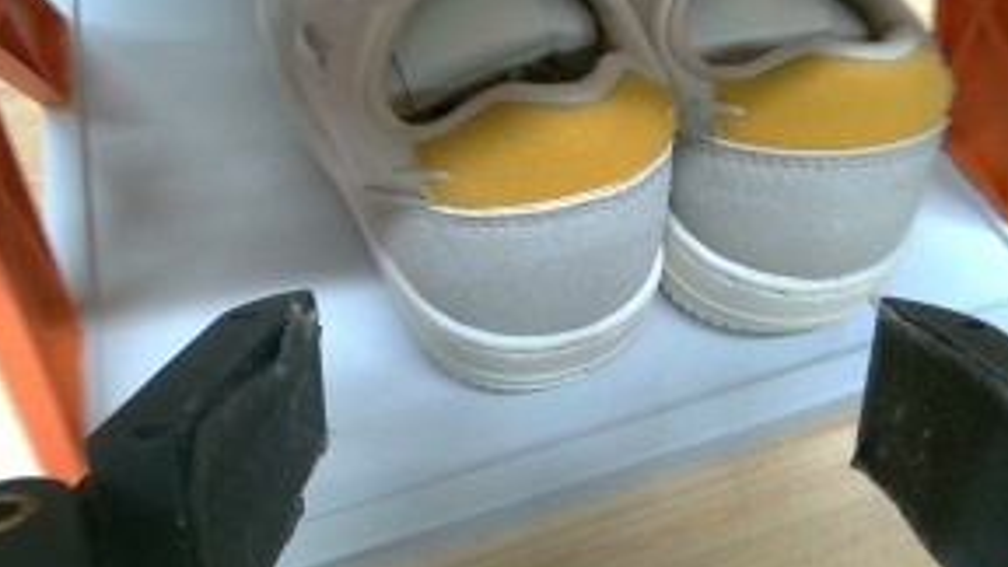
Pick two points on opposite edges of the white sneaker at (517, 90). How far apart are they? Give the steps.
Real size ≈ 6.6 cm
Edge pixels: (340, 189), (637, 24)
Size in the image = sqrt((637 - 340)^2 + (189 - 24)^2) = 340 px
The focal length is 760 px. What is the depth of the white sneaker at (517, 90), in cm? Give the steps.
Depth = focal length * real size / size in the image = 760 * 6.6 / 340 = 14.8 cm
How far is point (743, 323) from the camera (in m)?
0.17
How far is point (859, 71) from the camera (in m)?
0.14
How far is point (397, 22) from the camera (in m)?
0.14
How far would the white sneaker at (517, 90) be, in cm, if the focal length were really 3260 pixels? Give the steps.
Depth = focal length * real size / size in the image = 3260 * 6.6 / 340 = 63.3 cm
